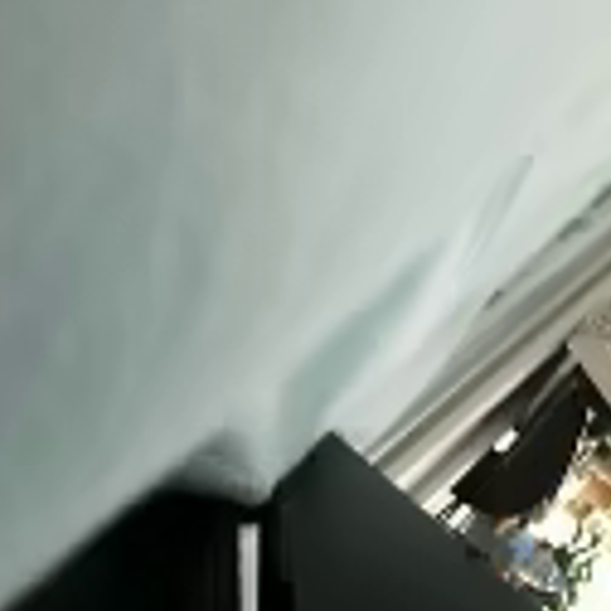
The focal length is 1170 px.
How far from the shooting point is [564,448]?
1.908 ft

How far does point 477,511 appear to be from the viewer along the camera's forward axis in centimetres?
60.0

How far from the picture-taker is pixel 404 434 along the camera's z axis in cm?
41.0

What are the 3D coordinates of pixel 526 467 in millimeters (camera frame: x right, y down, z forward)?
(109, 80, 586)

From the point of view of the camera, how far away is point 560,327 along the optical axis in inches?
19.05

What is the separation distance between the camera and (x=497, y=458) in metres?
0.588

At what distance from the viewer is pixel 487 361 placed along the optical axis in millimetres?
433

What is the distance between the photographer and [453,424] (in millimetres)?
453

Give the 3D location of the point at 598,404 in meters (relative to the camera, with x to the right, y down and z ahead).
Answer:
(0.141, 0.048, 0.571)

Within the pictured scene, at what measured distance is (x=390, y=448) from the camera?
1.335 ft

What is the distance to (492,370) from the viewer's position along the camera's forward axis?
0.447m
